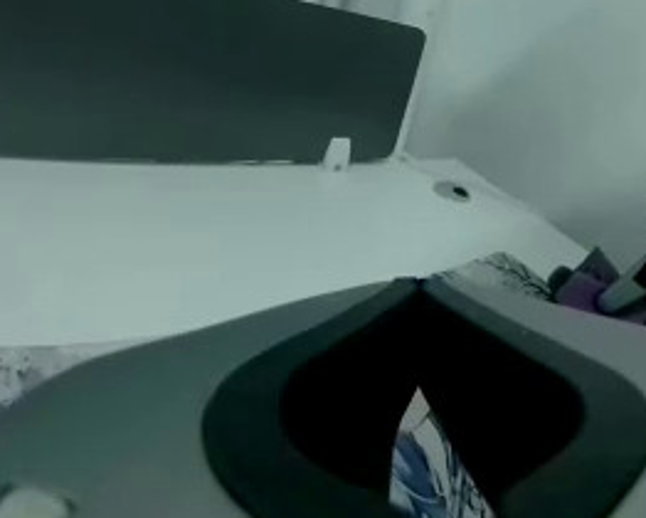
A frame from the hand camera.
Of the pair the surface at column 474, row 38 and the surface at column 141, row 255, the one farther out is the surface at column 474, row 38.
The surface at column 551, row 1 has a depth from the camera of 450 millimeters.
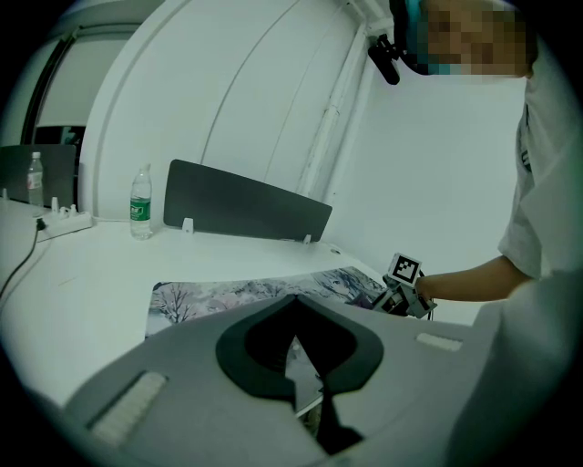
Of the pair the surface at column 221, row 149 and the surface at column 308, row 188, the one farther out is the surface at column 308, row 188.
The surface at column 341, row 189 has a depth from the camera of 970 millimeters.
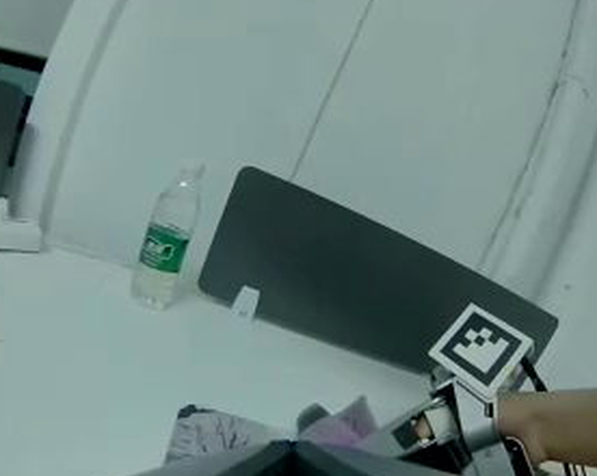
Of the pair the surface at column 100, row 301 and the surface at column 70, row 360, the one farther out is the surface at column 100, row 301.
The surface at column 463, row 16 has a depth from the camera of 658 millimeters.
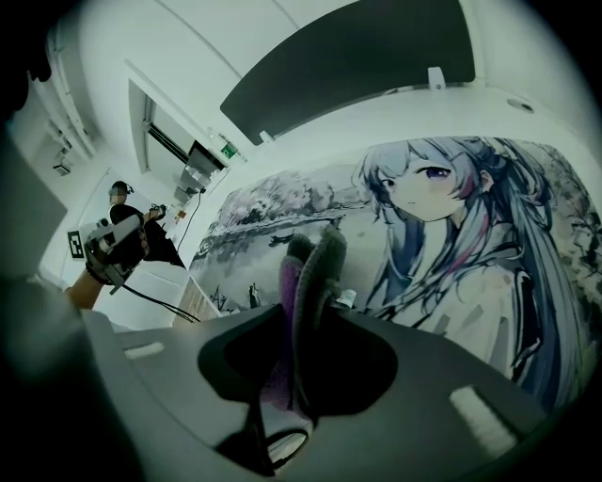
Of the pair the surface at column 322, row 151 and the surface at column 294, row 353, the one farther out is the surface at column 322, row 151.
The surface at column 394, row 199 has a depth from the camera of 127 millimeters.
